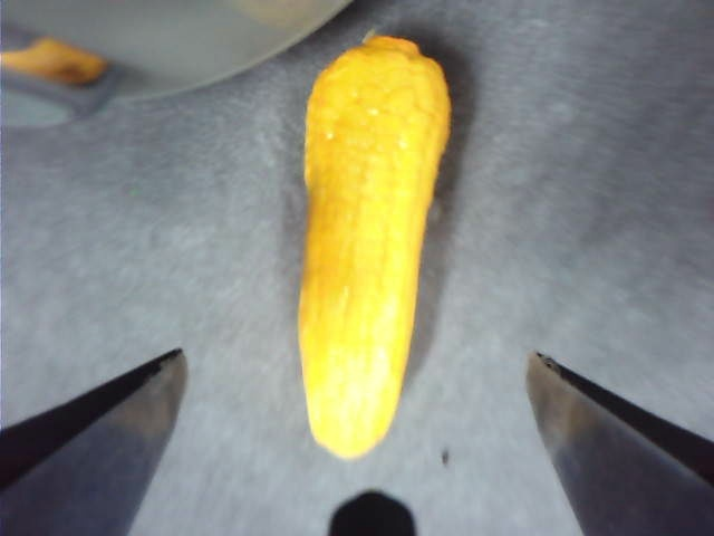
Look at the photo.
fingertips to the yellow-orange corn - 0.1 cm to the right, 2.7 cm up and 2.4 cm forward.
